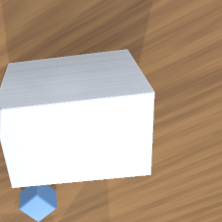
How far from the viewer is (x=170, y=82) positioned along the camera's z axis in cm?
19.8

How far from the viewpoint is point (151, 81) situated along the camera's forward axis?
19.6cm

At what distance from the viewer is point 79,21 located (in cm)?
17.3

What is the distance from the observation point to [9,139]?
0.441ft

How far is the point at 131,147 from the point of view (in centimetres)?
14.6

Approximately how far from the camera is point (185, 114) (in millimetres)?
210

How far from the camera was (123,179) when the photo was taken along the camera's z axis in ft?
0.747

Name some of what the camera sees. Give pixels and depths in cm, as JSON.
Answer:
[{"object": "block", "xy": [75, 118], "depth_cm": 13.5}]
